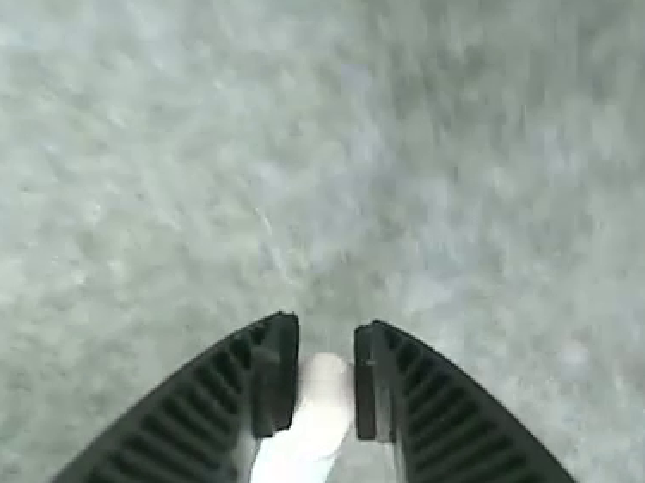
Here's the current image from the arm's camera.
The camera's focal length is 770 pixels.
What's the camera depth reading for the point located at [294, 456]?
The point located at [294, 456] sits about 5.1 in away.
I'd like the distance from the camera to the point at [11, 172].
Maybe 7.7 in.
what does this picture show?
two black ribbed gripper fingers with a pale, rounded object between them, over a blurry mottled grey surface.
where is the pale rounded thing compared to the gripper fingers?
between the two fingers
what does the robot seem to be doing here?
it seems to be holding or picking up something small with its gripper.
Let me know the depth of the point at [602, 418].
Close to 7.0 in.
